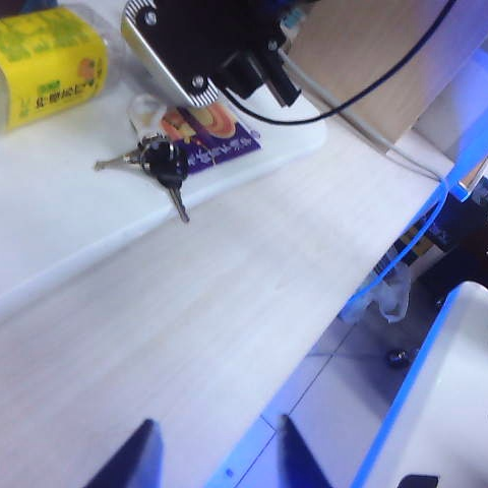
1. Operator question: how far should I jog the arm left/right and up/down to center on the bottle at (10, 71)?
0.145 m to the left and 0.036 m up.
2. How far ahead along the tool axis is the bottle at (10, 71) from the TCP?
0.227 m.
